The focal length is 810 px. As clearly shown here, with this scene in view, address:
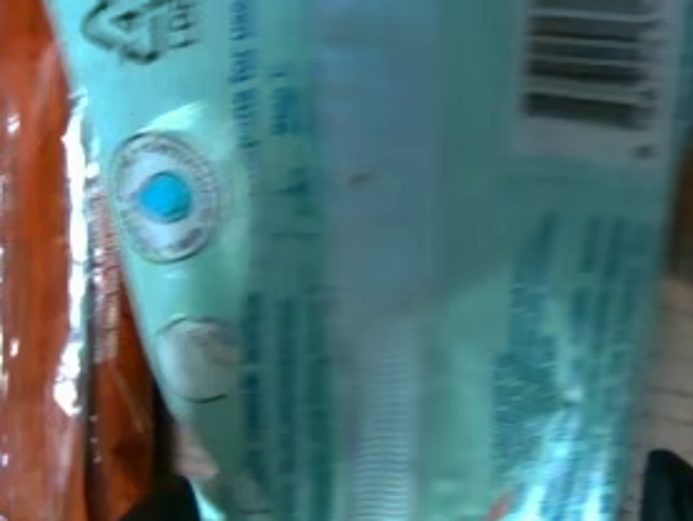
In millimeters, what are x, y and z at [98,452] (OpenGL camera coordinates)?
(-39, -30, -131)

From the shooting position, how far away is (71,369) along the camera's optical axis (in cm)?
12.5

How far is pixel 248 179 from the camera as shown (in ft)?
0.27

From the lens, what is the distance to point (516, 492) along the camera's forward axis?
0.09 meters

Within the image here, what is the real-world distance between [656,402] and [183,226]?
8.0 cm

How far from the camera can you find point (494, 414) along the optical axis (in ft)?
0.29

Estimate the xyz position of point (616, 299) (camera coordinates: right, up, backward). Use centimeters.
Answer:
(2.9, -0.4, -8.6)

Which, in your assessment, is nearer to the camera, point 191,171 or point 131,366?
point 191,171

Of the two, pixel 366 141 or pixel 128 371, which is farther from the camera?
pixel 128 371

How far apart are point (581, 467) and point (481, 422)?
0.046ft

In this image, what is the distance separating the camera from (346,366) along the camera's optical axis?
8.5 cm

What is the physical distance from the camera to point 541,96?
0.258 feet

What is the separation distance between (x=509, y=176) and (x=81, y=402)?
7.9cm

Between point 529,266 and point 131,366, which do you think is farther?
point 131,366

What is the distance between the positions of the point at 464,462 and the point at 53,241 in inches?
2.63

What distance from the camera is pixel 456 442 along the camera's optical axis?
0.288 feet

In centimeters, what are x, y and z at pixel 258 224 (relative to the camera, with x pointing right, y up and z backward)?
(-0.9, 0.4, -8.3)

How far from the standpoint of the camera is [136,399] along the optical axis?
0.13 metres

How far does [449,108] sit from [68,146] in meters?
0.06

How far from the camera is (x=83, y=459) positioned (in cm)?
13.2

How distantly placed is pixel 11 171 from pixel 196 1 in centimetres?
5.1
